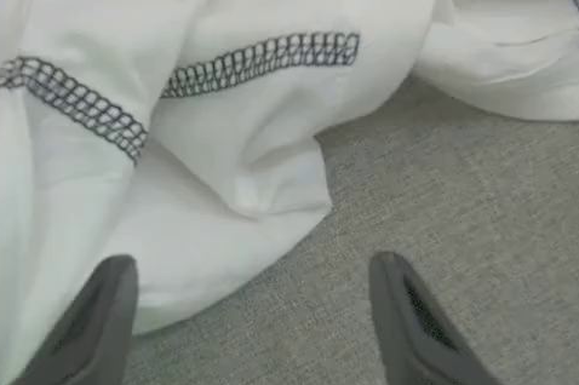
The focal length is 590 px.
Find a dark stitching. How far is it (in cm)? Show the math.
Location: (30, 74)
Edges: (3, 64), (145, 140)
Size in the image = √((145 − 3)² + (140 − 64)²) = 161 px
Actual size ≈ 3.1 cm
Distance from the camera = focal length × actual size / size in the image = 590 × 3.1 / 161 = 11.4 cm
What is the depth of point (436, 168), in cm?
17.0
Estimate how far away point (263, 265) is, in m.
0.148
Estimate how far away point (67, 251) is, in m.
0.121
